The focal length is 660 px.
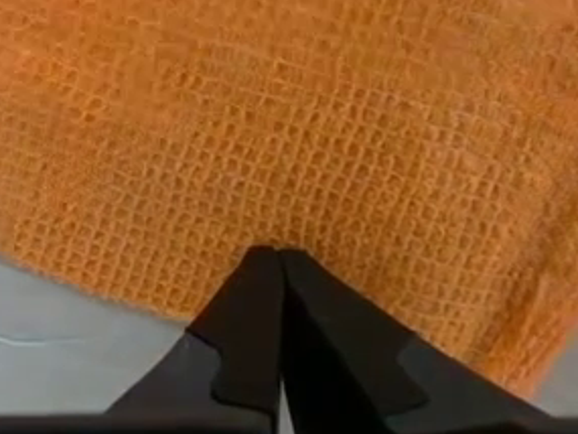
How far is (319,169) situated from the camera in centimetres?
10.4

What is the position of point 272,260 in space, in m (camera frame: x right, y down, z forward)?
(-0.003, 0.007, 0.104)

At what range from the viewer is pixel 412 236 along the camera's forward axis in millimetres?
107

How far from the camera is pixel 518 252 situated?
0.107 meters

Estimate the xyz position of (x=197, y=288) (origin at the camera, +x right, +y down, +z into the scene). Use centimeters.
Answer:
(-1.6, 1.2, 11.3)

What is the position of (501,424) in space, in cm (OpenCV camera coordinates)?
(1.3, 1.2, 4.2)

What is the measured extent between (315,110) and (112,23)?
0.112 ft

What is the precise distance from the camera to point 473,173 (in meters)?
0.103

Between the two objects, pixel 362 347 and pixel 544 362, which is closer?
pixel 362 347

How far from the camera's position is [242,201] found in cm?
10.7

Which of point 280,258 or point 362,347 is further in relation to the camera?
point 280,258

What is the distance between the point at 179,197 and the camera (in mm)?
107

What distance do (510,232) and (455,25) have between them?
0.033m

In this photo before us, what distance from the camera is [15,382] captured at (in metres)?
0.123

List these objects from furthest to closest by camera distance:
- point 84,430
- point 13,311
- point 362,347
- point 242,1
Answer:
point 13,311
point 242,1
point 362,347
point 84,430

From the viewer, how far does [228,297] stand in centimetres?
8.8

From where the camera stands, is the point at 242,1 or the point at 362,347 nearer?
the point at 362,347

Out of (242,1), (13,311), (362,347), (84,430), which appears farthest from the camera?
(13,311)

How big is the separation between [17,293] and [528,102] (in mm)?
91

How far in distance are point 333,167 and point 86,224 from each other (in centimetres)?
4.3

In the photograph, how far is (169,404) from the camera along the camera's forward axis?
0.199 feet

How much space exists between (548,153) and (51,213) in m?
0.080
